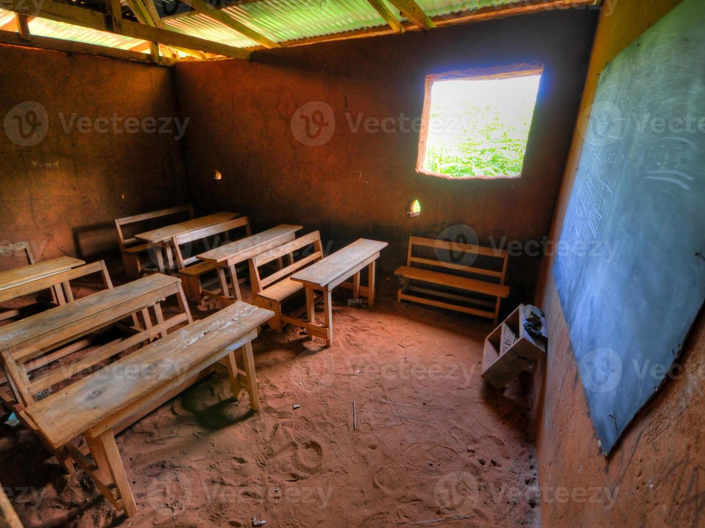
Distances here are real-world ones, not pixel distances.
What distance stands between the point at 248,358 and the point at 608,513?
260cm

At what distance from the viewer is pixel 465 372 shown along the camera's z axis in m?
3.69

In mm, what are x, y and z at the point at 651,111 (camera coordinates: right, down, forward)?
(1373, -698, 1499)

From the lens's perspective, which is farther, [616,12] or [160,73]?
[160,73]

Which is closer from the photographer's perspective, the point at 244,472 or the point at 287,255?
the point at 244,472

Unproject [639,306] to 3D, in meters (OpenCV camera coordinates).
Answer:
(1.11, 0.17, 1.26)

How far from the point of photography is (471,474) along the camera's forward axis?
8.36ft

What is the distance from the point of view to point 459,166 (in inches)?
311

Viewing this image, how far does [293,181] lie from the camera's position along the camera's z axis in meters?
5.86

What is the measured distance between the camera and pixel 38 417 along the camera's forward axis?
1910 mm

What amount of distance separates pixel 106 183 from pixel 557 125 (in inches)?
282

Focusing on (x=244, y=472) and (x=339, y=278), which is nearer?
(x=244, y=472)

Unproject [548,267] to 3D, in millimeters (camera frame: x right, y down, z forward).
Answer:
(2313, 44, 3851)

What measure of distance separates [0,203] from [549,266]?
769 centimetres

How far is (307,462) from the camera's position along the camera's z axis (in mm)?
2661

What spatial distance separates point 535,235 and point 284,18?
179 inches

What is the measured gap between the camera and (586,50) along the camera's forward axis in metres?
3.57

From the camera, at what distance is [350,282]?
555 cm

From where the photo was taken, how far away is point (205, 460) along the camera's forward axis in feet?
8.79

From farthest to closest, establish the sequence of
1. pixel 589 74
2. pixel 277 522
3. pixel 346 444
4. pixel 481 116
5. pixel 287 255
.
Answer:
pixel 481 116 → pixel 287 255 → pixel 589 74 → pixel 346 444 → pixel 277 522

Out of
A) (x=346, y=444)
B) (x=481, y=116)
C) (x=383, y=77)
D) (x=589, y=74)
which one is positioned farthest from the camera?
(x=481, y=116)

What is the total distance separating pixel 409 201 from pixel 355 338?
223 centimetres

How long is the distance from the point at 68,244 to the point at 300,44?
518 cm
